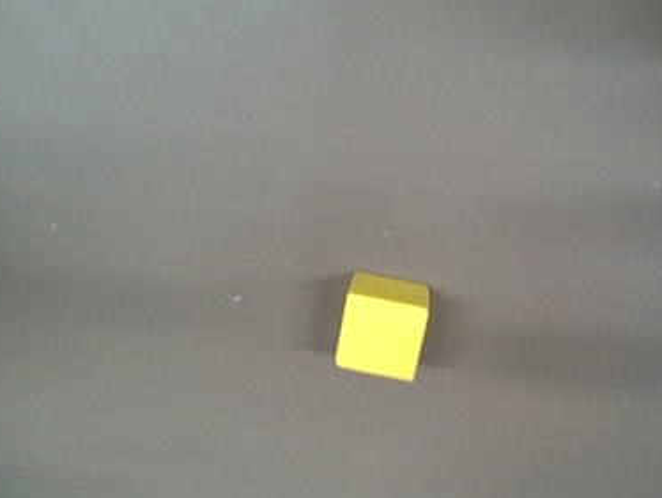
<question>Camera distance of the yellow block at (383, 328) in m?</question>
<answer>0.416 m</answer>
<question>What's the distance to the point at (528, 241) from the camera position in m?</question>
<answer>0.439 m</answer>
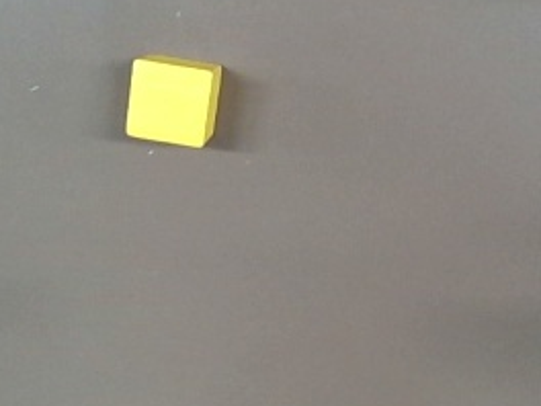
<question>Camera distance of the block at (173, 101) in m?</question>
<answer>0.498 m</answer>
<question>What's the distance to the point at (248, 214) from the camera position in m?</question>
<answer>0.563 m</answer>
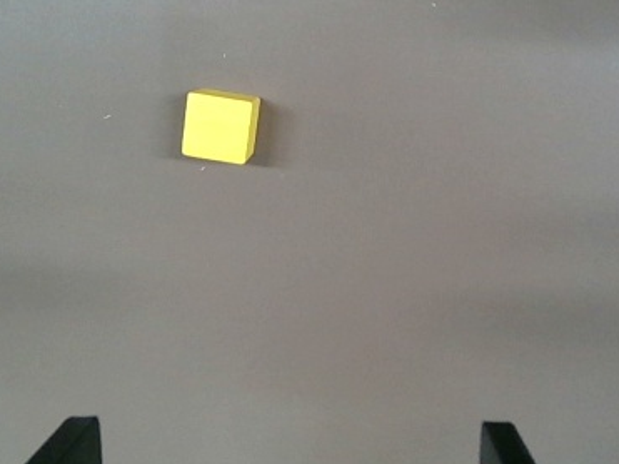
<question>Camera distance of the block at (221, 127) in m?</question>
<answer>0.493 m</answer>
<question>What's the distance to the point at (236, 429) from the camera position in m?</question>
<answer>0.622 m</answer>
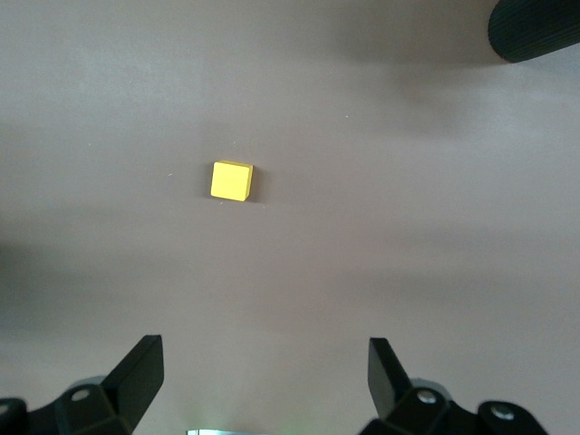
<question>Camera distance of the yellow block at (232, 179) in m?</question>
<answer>0.497 m</answer>
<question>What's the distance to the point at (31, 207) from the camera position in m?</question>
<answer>0.562 m</answer>
